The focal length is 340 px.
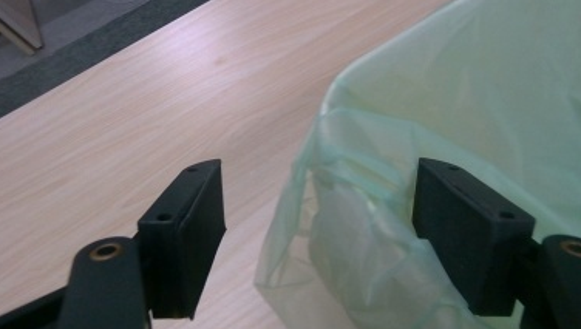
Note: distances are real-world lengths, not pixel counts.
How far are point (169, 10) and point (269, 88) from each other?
127.3 centimetres

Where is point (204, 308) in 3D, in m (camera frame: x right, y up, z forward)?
(-0.058, -0.098, 0.230)

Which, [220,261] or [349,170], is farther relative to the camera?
[220,261]

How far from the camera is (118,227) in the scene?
265mm

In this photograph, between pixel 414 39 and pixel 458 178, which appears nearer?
pixel 458 178

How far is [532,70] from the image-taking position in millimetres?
132

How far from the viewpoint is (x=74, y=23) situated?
4.584ft

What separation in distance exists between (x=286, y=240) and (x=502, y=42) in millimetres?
172

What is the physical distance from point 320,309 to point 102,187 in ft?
0.666

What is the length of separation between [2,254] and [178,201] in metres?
0.292

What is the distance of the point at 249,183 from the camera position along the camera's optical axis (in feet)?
0.859

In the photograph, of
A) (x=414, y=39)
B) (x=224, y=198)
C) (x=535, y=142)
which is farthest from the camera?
(x=224, y=198)

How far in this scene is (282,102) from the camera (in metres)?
0.288

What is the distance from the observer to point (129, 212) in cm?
26.9

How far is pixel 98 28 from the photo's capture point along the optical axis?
1361 millimetres

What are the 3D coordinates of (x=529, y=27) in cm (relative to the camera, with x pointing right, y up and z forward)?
(9.2, 5.3, 12.6)

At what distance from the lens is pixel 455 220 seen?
7.9 cm

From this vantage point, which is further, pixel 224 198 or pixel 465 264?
pixel 224 198

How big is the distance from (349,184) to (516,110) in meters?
0.089

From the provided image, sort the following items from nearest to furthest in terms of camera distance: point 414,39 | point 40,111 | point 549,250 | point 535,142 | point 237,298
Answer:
point 549,250 < point 414,39 < point 535,142 < point 237,298 < point 40,111

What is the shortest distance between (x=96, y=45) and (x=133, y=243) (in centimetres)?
153.4

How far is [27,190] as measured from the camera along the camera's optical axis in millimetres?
294

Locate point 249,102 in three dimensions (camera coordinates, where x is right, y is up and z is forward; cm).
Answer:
(-3.6, 5.4, 29.4)
